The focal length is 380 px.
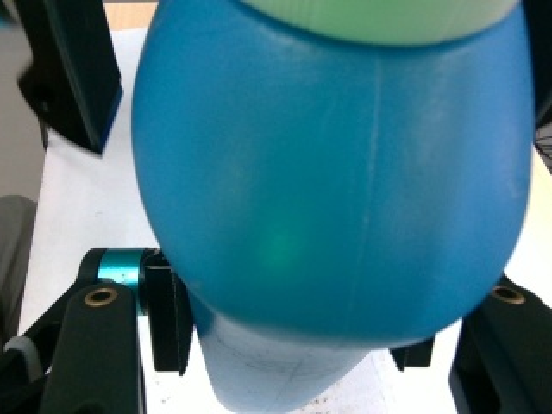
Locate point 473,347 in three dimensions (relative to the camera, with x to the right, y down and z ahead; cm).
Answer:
(3.7, 2.7, 7.4)

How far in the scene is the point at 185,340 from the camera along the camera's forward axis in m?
0.089

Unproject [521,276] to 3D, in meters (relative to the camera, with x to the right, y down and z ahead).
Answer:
(0.244, 0.070, 0.399)

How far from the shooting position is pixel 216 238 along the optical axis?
5.0cm

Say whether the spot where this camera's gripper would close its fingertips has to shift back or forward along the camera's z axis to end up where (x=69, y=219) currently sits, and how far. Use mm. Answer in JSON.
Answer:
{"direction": "forward", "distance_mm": 240}

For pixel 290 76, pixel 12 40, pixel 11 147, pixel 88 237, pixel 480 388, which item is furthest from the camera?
pixel 12 40

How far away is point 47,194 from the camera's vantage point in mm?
361

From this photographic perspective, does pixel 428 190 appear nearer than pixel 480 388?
Yes

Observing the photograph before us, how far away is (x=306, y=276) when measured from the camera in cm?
5.0

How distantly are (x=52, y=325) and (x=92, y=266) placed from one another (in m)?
0.015

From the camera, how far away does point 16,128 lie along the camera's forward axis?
3.883ft

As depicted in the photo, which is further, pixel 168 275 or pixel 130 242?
pixel 130 242

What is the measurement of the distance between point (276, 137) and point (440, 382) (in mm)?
361

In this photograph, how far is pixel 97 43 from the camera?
0.209 feet

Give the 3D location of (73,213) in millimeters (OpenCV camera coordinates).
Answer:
(-203, 6, 356)

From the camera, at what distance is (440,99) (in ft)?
0.145

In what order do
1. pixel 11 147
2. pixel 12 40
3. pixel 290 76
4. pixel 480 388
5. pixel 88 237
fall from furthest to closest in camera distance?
pixel 12 40
pixel 11 147
pixel 88 237
pixel 480 388
pixel 290 76

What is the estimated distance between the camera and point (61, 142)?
392 mm

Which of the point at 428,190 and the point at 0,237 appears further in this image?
the point at 0,237

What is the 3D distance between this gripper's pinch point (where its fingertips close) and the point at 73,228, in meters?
0.307

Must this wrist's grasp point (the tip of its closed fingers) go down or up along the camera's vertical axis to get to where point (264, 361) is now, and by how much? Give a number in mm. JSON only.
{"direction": "down", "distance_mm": 25}

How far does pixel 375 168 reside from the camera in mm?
45

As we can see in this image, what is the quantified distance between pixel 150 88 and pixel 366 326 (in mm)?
44

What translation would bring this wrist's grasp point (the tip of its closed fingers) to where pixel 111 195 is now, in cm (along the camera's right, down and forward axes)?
(-16.7, -1.8, 25.8)

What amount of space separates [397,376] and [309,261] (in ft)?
1.088

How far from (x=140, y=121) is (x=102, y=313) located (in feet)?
0.114

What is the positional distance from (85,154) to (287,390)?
0.376 metres
